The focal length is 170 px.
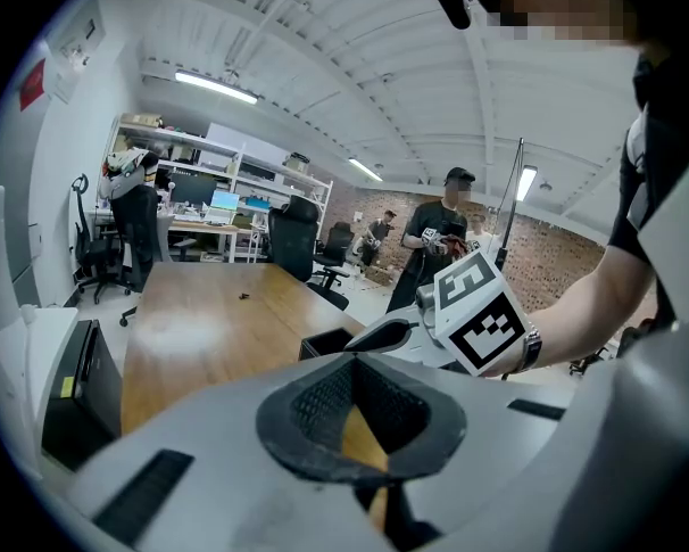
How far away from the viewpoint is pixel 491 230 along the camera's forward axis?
300.1 centimetres

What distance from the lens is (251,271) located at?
0.752 m

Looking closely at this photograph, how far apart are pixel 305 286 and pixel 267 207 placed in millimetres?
2704

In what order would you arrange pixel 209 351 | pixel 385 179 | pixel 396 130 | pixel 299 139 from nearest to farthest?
pixel 209 351
pixel 396 130
pixel 299 139
pixel 385 179

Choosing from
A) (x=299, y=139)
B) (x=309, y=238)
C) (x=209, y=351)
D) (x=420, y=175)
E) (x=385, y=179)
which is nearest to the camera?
(x=209, y=351)

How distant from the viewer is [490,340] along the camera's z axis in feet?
0.335

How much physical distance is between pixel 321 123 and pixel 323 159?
1.181m

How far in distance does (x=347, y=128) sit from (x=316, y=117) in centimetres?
61.4

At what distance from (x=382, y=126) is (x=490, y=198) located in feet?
9.527

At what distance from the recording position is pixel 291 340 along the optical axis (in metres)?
0.411

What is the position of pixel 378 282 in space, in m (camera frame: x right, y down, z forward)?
(0.846, 0.173, 4.272)

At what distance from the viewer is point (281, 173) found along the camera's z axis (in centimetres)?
315.2

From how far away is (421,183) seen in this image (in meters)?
4.024

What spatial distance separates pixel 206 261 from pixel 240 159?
162.3cm

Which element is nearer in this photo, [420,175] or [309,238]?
[309,238]

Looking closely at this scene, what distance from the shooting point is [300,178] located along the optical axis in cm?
321.8

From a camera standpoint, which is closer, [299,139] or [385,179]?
[299,139]

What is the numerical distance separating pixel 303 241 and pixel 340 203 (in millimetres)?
4639

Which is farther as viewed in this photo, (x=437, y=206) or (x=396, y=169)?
(x=396, y=169)

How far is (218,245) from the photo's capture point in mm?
2398

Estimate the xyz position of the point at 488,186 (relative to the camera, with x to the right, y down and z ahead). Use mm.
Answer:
(2933, -1850, 2617)

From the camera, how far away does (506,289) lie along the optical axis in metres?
0.092

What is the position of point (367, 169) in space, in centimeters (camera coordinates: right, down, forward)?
(52.1, -247.5, 355.5)
